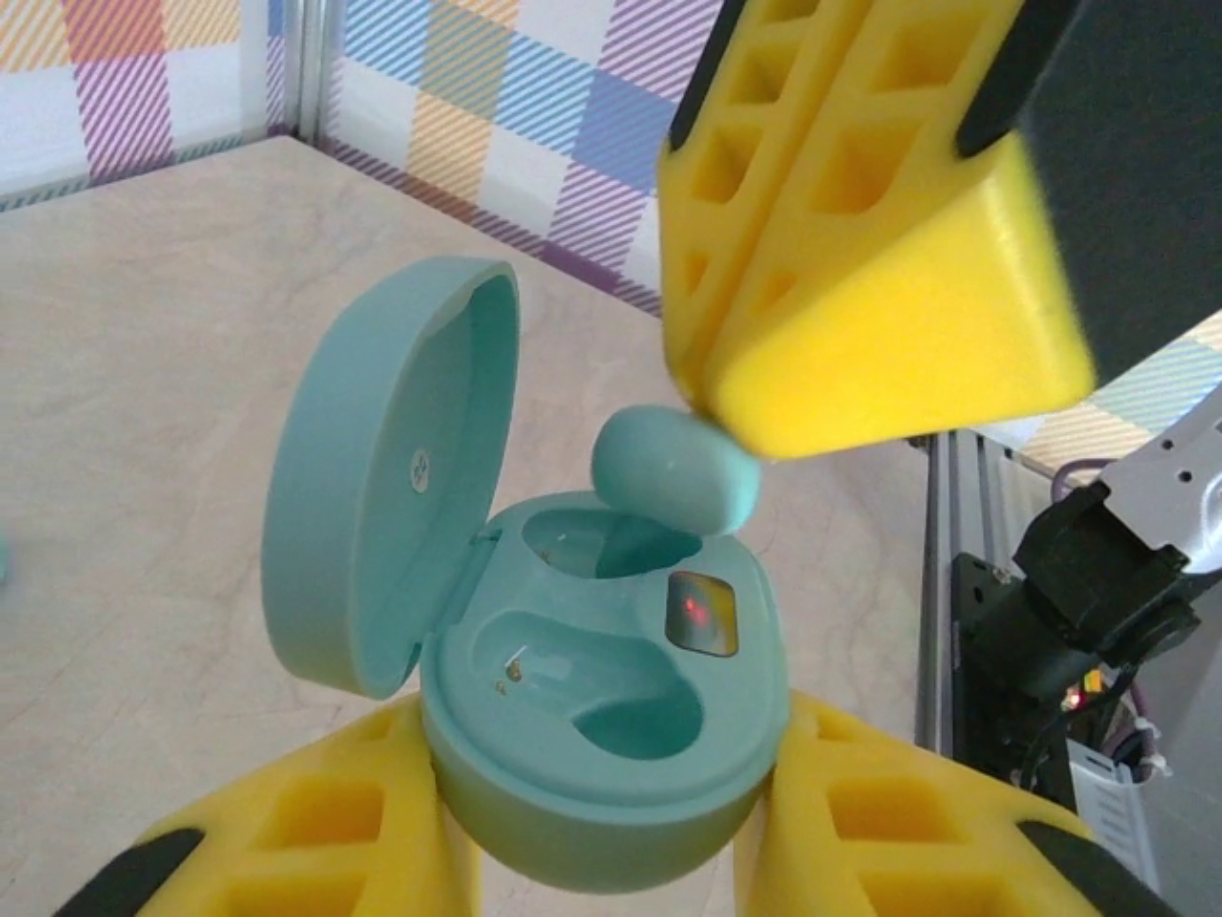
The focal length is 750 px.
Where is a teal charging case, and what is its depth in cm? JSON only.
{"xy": [596, 644], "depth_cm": 8.5}
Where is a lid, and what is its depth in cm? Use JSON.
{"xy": [384, 383], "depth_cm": 7.3}
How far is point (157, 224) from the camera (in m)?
0.577
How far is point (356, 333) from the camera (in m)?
0.078
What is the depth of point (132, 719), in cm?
31.2
